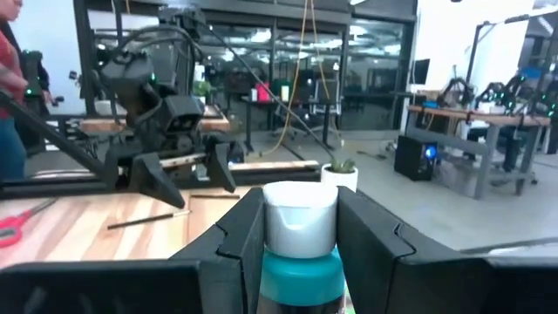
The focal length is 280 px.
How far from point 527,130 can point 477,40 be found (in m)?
1.341

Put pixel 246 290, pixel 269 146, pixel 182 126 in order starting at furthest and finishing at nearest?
pixel 269 146, pixel 182 126, pixel 246 290

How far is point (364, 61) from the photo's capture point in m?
5.206

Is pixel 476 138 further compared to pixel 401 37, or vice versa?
pixel 401 37

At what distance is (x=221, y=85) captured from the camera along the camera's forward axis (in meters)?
4.553

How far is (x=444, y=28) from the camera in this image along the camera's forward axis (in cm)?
425.3

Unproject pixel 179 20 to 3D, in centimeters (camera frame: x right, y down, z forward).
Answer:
(-19.0, -25.9, 54.2)

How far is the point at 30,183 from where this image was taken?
0.597 m

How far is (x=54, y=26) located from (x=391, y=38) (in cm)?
497.9

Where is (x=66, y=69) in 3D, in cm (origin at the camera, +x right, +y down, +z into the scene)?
(-153.7, -62.4, 204.0)

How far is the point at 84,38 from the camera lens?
155.1 cm

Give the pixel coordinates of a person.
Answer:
[8, 77]

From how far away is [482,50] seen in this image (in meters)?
3.538

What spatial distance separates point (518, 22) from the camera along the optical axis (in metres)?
3.228

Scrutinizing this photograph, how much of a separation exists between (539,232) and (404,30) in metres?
4.069

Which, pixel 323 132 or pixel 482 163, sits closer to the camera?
pixel 482 163

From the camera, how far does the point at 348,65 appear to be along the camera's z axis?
520.2 centimetres

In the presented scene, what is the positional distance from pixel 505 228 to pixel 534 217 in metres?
0.466

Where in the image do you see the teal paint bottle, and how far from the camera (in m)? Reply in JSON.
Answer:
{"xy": [300, 249], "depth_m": 0.088}
